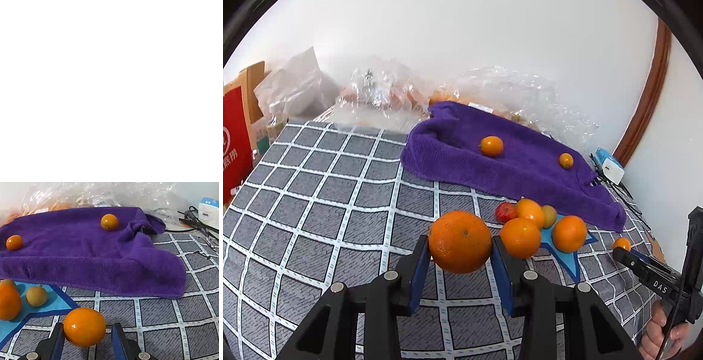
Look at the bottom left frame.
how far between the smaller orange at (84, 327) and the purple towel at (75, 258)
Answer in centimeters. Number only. 8.6
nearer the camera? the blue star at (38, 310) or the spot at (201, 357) spot at (201, 357)
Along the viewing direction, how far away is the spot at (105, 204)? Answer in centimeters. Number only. 34.5
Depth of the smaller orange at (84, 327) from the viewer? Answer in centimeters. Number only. 10.0
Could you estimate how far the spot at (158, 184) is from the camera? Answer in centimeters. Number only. 34.4
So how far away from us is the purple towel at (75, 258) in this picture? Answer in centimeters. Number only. 16.5
